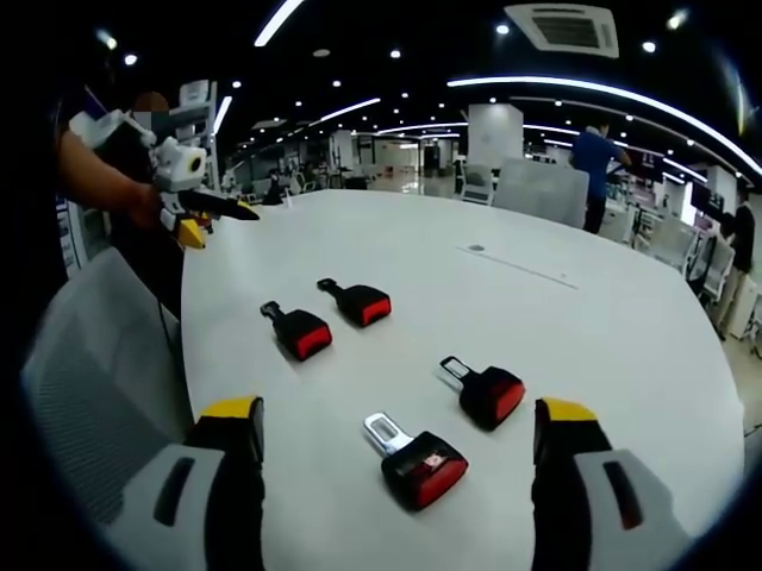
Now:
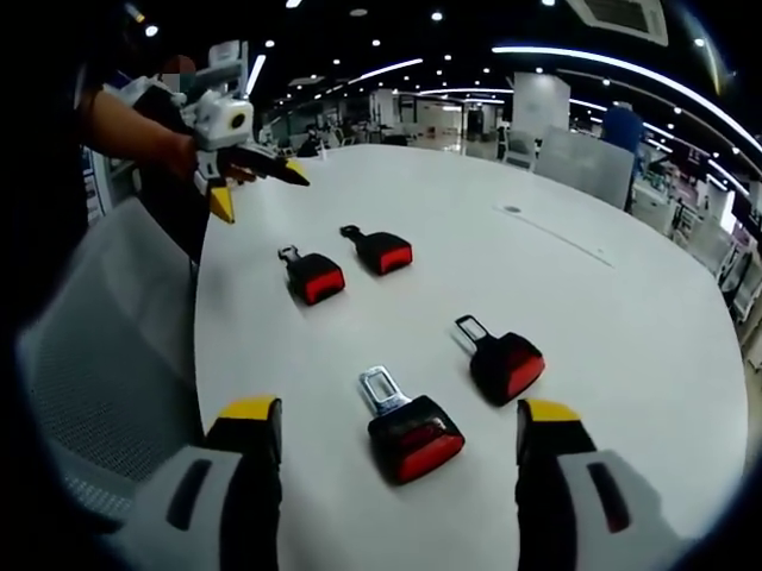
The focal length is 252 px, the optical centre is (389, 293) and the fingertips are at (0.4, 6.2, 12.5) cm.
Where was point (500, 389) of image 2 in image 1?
[489, 416]
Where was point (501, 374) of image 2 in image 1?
[488, 403]
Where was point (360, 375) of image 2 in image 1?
[362, 422]
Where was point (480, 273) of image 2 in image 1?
[455, 315]
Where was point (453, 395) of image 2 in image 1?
[448, 428]
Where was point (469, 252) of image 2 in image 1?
[442, 296]
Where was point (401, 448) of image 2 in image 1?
[415, 478]
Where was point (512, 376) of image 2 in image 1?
[498, 403]
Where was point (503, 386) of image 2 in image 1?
[491, 413]
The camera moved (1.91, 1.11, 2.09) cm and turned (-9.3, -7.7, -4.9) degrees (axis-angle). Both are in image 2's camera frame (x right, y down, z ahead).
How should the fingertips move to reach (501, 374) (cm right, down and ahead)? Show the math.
Same point in image 1: (488, 403)
Lens distortion: large, but it mostly cancels out here
With the camera's turn undone = (488, 403) rotated by (9.3, 7.7, 4.9) degrees = (514, 371)
Parallax in x = 514 − 501 = 13 px
Pixels from centre = 514 − 389 = 125 px
Depth = (focal length × move right − pixels from centre × move ahead) / parallax = (252 × 1.91 − 125 × 2.09) / 13 = (481.32 − 261.25) / 13 = 220.07 / 13 = 16.9 cm
Right of the camera ≈ 8.4 cm
Down from the camera ≈ 6.1 cm
Offset = (right, down, depth) − fingertips = (8.4, 6.1, 16.9) − (0.4, 6.2, 12.5) = (8.0, -0.1, 4.4) cm
Would the fingertips close on that exact spot? no
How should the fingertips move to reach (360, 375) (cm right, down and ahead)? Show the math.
Same point in image 1: (362, 422)
Lens distortion: too large to triangulate
Depth ≈ 19.6 cm
Right of the camera ≈ -2.4 cm
Down from the camera ≈ 6.7 cm
Offset = (right, down, depth) − fingertips = (-2.4, 6.7, 19.6) − (0.4, 6.2, 12.5) = (-2.8, 0.5, 7.1) cm
Would the fingertips close on that exact spot? no
